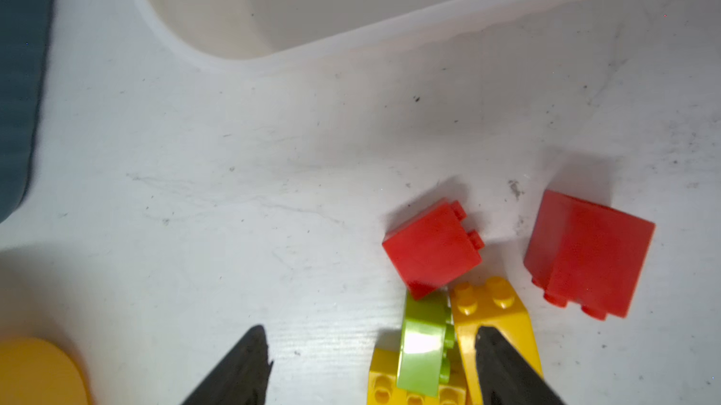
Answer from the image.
Left/right offset of the small green brick near (428, 334) with respect to the end effector?
Right 2.8 cm.
The small red lego near (590, 242), relative to the gripper: left side or right side?
Right.
remaining TCP advance to the small red lego near (590, 242)?
3.9 cm.
